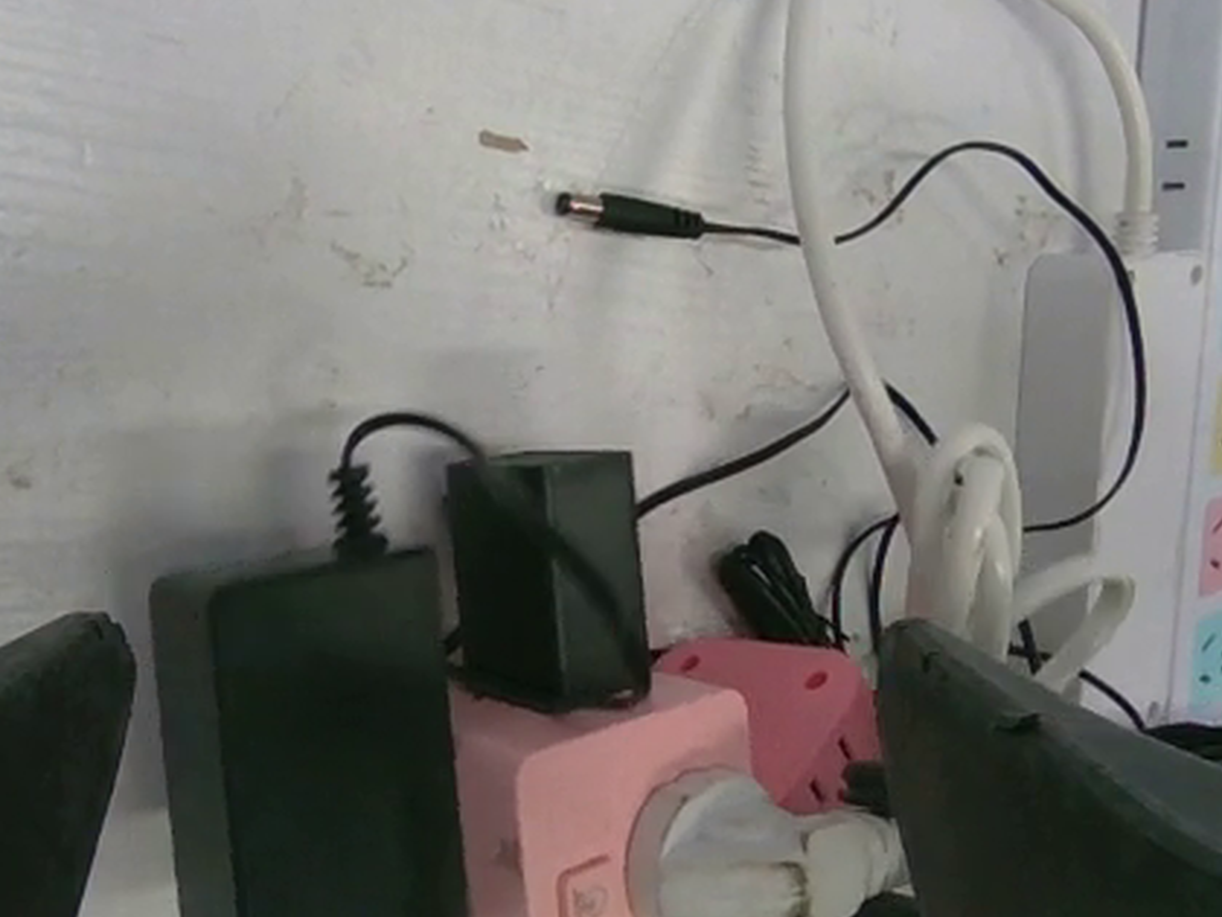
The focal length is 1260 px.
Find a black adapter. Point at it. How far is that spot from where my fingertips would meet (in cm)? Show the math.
Where the fingertips would meet: at (497, 639), depth ≈ 14.9 cm
Black adapter: at (295, 638), depth ≈ 21.5 cm
Ahead = object depth − fingertip depth = 21.5 − 14.9 = 6.6 cm
Right of the fingertips ≈ -3.7 cm
Down from the fingertips ≈ 0.7 cm
Distance = √(ahead² + right² + down²) = √(6.6² + (-3.7)² + 0.7²) = 7.6 cm
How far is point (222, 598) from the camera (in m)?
0.208
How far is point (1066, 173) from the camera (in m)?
0.391
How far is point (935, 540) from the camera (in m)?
0.267
